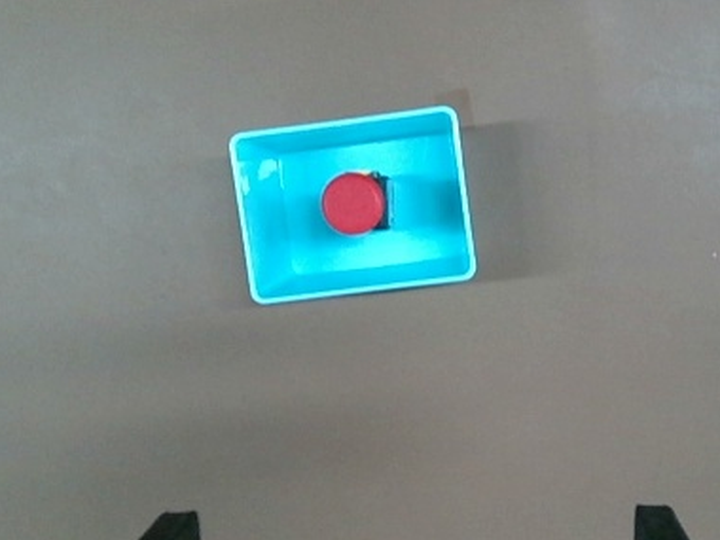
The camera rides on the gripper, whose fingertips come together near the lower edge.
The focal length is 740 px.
tip-to-red button located at x=353, y=201 offset - 6.1 centimeters left / 6.6 centimeters up / 29.3 centimeters forward
side shift to align with the cyan box located at x=368, y=283 - 5.5 centimeters left
remaining end effector advance to the cyan box located at x=368, y=283 - 31.7 centimeters
Cam-frame TCP up/down to face the cyan box located at x=368, y=283 - Up
